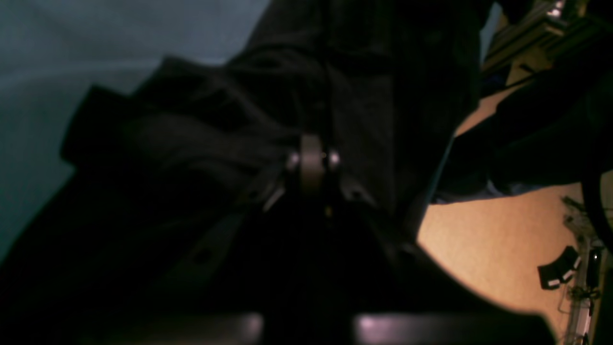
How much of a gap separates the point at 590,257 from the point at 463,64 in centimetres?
196.7

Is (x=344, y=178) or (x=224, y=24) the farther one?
(x=224, y=24)

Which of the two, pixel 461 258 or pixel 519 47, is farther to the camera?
pixel 461 258

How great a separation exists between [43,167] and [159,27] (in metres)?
0.100

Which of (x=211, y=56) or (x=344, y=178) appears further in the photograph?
(x=211, y=56)

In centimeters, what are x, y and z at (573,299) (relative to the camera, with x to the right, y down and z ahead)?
(139.6, 66.5, 135.8)

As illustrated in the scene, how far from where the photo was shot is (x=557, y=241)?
1.411 m

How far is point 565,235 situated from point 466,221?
75.4 centimetres

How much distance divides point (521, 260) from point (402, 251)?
5.383 ft

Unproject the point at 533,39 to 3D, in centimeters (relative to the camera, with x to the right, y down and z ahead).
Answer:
(46.0, -28.1, 53.1)

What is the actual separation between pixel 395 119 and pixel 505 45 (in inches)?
23.01

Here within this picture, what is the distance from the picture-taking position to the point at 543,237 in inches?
54.37

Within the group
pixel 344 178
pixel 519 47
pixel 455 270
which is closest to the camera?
pixel 344 178

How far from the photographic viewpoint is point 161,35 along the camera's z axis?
158 millimetres

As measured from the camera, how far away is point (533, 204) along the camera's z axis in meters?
1.419

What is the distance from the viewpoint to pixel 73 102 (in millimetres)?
134

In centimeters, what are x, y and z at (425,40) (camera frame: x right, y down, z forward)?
(9.4, -11.2, 21.4)

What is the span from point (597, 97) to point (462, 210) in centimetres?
81.1

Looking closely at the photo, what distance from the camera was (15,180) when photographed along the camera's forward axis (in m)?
0.120

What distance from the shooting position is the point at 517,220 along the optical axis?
134.6 centimetres

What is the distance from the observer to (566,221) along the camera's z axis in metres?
1.477

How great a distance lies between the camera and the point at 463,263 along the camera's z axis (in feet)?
3.780

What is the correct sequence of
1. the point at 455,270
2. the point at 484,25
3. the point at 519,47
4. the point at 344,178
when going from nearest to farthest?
the point at 344,178 < the point at 484,25 < the point at 519,47 < the point at 455,270
